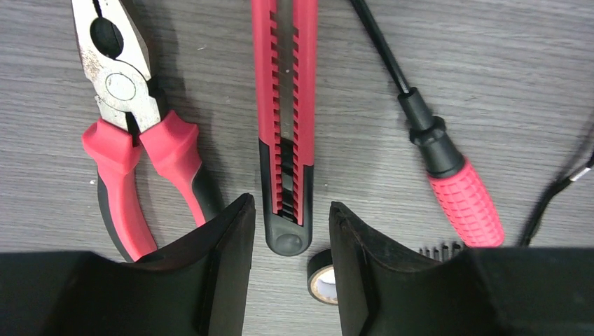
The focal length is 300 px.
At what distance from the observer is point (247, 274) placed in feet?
0.410

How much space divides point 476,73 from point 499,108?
0.022 metres

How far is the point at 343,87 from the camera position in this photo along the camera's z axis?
129mm

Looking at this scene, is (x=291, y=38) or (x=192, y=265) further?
(x=291, y=38)

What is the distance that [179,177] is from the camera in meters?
0.131

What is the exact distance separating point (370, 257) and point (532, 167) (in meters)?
0.130

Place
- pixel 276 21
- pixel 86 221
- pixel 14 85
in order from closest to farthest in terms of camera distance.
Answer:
pixel 276 21 → pixel 14 85 → pixel 86 221

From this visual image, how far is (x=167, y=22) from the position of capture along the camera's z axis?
4.53 inches

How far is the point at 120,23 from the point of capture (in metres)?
0.100

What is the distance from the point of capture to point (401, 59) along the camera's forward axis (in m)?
0.123

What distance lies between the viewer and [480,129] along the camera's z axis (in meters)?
0.140

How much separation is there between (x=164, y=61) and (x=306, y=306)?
18.1 cm

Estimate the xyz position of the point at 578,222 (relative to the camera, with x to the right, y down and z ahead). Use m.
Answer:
(0.162, 0.031, 0.173)

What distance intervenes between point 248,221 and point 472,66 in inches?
4.45

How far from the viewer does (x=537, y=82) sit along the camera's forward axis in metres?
0.128

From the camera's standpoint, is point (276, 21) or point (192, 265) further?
point (276, 21)

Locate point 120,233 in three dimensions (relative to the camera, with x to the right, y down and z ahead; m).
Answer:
(-0.089, 0.033, 0.151)

